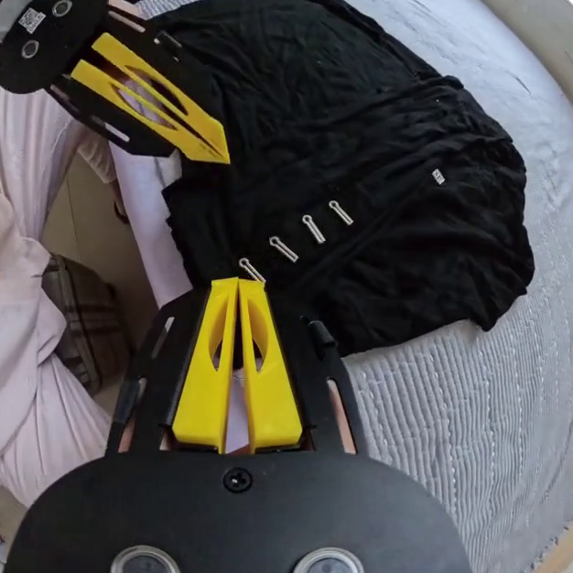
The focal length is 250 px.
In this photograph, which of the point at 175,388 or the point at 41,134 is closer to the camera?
the point at 175,388

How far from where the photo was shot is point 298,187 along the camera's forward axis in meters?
0.211

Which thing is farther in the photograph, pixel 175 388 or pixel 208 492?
pixel 175 388

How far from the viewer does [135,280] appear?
677 millimetres

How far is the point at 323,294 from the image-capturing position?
20.4 centimetres

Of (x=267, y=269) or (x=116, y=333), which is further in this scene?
(x=116, y=333)

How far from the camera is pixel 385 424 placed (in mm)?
220

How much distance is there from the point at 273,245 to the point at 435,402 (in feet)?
0.744

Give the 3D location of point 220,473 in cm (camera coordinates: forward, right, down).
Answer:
(4.5, -1.2, 4.0)

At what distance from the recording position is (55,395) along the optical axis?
0.211 metres

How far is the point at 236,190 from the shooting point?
7.98 inches

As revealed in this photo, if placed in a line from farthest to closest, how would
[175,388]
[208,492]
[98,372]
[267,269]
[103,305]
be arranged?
[103,305]
[98,372]
[267,269]
[175,388]
[208,492]

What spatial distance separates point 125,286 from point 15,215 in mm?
469

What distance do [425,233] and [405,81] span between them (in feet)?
0.740

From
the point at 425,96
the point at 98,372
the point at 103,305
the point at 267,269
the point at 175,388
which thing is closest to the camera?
the point at 175,388

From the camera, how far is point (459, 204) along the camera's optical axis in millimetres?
245

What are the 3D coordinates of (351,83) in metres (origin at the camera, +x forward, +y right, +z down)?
(0.249, 0.090, -0.240)

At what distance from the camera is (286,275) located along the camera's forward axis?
20.1cm

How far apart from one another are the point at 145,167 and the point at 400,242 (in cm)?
26.1

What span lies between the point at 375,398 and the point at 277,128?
0.272 meters

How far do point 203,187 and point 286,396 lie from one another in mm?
193

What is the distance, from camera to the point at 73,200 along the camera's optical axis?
0.654m

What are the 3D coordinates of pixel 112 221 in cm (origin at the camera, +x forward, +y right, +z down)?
(67.9, -55.7, -20.9)
